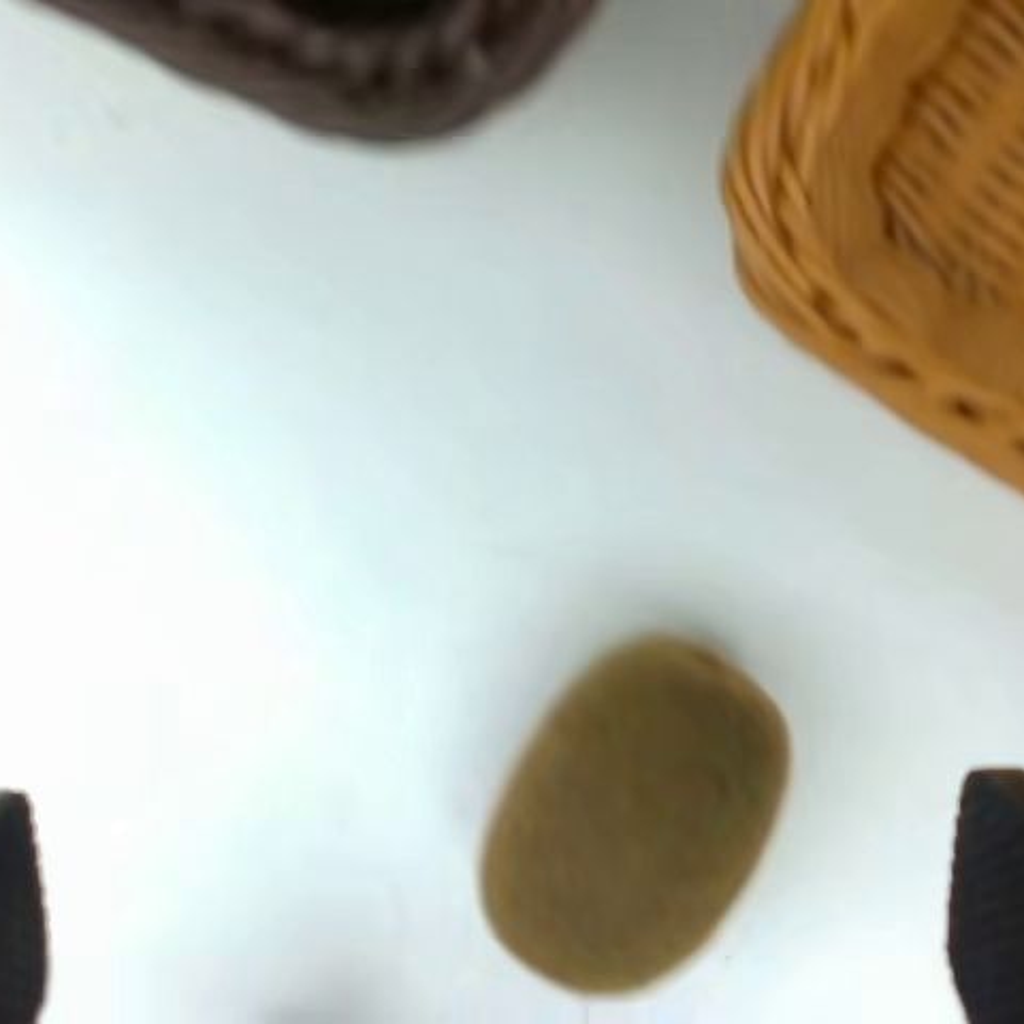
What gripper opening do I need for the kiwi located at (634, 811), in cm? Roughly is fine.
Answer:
About 6 cm.
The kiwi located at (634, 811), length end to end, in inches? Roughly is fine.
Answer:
That's around 3 in.
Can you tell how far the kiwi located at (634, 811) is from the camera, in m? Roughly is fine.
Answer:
The kiwi located at (634, 811) sits about 0.28 m away.
